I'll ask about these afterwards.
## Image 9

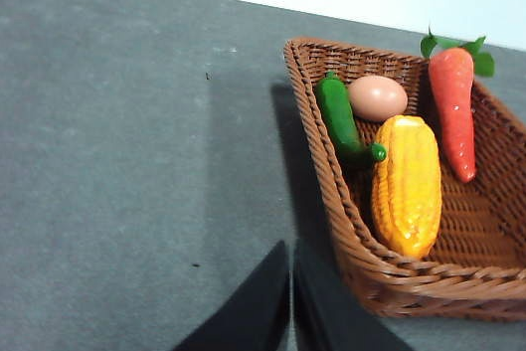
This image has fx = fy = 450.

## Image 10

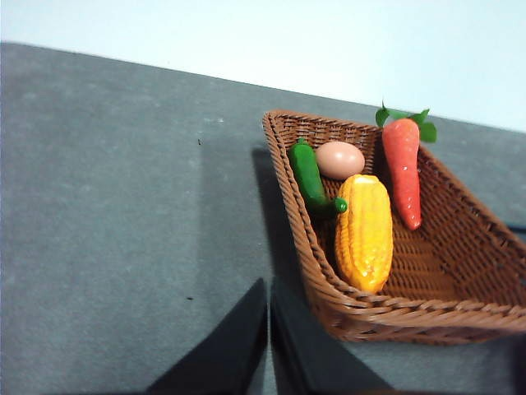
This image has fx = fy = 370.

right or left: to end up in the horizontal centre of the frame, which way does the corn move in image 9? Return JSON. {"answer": "left"}
